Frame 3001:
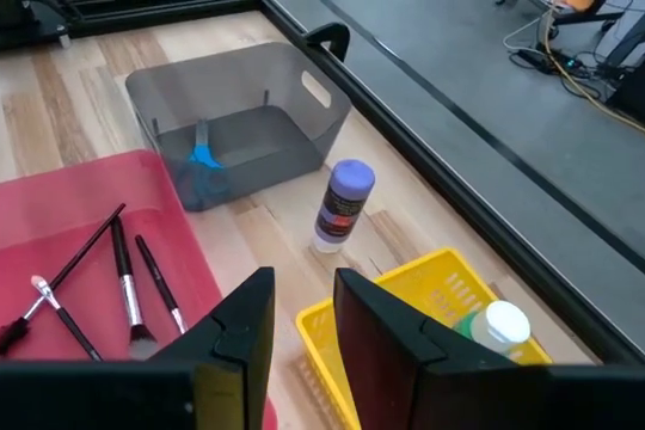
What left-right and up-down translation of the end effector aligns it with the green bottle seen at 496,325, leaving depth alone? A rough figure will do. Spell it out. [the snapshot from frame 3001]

Right: one hundred twenty-eight millimetres, down: eighty-nine millimetres.

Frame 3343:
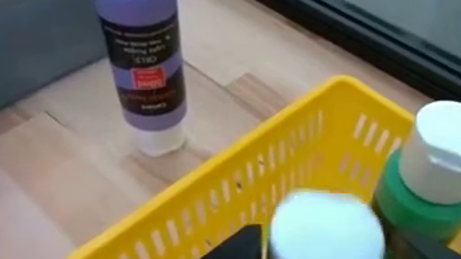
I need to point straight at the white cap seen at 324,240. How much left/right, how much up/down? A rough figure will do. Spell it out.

Left: two millimetres, up: three millimetres.

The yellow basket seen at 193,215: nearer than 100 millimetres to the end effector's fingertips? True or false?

True.

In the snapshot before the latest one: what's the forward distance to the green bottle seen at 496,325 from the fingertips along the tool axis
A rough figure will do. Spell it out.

One hundred one millimetres.

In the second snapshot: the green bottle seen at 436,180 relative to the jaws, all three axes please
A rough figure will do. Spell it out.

Right: thirty-six millimetres, up: five millimetres, forward: twenty-nine millimetres.

